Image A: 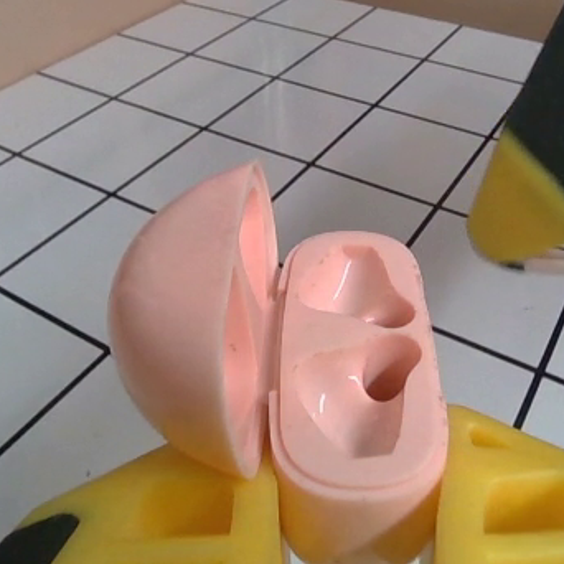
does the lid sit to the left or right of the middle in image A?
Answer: left
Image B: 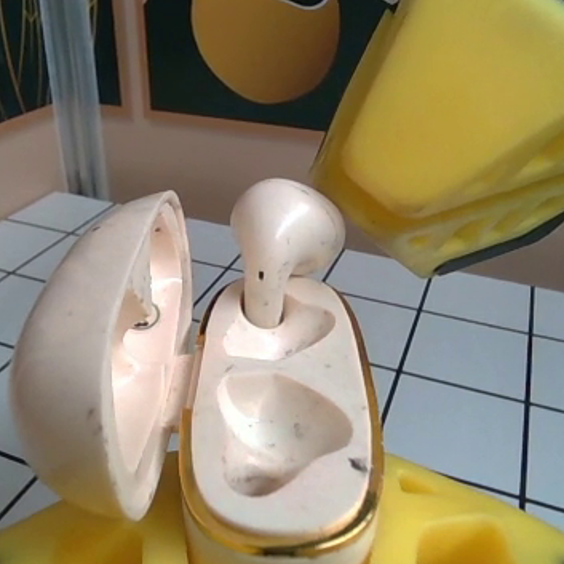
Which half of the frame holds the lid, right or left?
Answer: left
